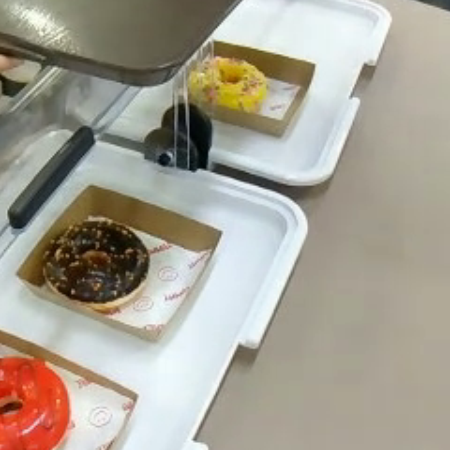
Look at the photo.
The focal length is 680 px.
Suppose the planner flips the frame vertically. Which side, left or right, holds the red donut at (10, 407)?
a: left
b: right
a
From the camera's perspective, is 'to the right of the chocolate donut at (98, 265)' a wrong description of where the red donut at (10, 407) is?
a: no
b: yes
b
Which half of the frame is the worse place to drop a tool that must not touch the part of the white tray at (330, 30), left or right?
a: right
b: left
a
